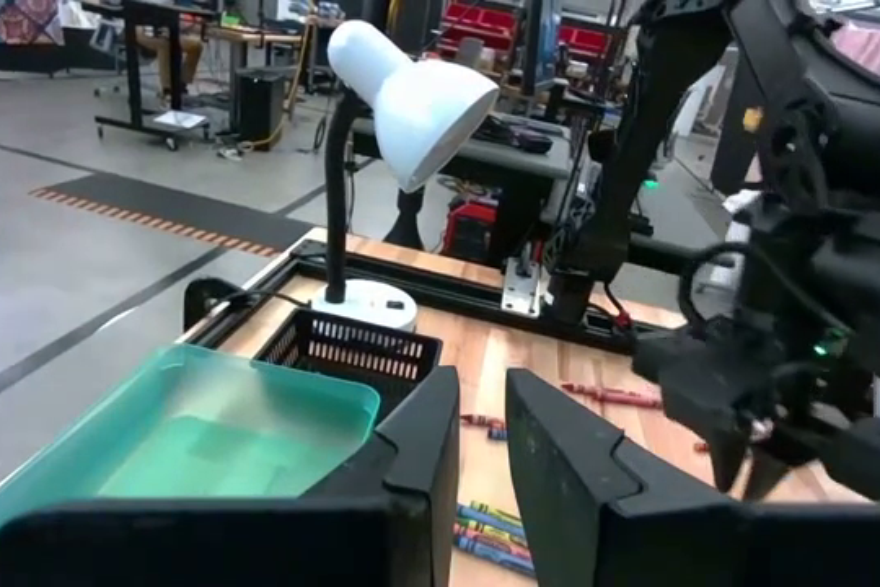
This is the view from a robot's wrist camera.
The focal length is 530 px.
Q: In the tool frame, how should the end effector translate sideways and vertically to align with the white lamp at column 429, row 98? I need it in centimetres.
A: You'd move 1.8 centimetres left and 6.2 centimetres up.
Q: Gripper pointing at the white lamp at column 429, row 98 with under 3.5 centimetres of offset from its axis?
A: No.
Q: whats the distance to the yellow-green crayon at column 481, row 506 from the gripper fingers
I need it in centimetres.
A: That's about 34.2 centimetres.
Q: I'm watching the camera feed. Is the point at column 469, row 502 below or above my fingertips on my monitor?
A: In the picture, the point at column 469, row 502 is below the fingertips.
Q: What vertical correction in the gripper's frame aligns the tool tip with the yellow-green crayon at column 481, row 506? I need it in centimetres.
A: The gripper should go 24.2 centimetres down.
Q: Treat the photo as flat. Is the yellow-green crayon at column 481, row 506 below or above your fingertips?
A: The yellow-green crayon at column 481, row 506 appears below the fingertips in the photo.
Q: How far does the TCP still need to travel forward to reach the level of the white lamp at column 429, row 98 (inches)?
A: About 15.3 inches.
